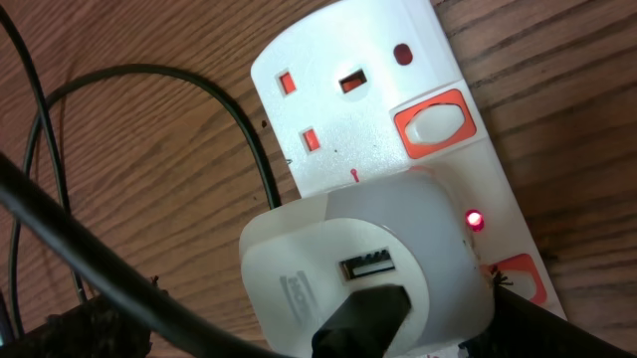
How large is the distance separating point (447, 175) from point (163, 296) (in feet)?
0.272

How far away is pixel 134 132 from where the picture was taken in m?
0.192

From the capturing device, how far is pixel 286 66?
4.53 inches

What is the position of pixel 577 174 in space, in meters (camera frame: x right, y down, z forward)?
(0.085, -0.001, 0.104)

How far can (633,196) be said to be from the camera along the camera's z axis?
9.9 centimetres

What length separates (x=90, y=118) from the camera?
0.681 feet

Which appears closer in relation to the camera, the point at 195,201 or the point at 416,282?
the point at 416,282

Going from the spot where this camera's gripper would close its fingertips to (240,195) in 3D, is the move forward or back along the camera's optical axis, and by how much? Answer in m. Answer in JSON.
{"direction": "forward", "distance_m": 0.071}

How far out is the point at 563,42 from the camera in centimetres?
10.1

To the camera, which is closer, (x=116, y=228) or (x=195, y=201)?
(x=195, y=201)

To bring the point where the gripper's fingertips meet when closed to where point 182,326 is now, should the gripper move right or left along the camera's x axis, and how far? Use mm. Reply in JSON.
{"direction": "left", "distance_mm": 19}

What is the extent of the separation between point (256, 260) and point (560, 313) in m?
0.094

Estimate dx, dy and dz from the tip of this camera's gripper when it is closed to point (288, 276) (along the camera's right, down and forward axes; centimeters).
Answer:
(-0.7, -0.8, -0.7)

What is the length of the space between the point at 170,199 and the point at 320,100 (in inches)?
4.80

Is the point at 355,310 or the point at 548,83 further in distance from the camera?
the point at 548,83

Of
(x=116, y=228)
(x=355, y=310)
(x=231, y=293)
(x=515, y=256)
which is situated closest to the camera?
(x=355, y=310)

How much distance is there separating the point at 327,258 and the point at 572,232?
0.087 m

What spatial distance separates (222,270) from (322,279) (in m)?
0.114

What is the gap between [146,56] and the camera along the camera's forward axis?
17.8cm

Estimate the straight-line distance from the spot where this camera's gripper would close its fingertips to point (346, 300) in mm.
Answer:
22

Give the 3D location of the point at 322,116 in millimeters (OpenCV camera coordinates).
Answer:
(3, -21, 112)

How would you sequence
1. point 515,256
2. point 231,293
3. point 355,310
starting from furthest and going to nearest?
point 231,293 → point 515,256 → point 355,310

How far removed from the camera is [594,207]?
4.08 inches

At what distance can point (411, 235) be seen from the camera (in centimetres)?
7.2

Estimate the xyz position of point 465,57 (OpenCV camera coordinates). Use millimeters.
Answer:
(53, -42, 113)

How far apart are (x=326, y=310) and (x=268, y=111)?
0.239 ft

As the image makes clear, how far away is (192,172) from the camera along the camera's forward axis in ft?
0.582
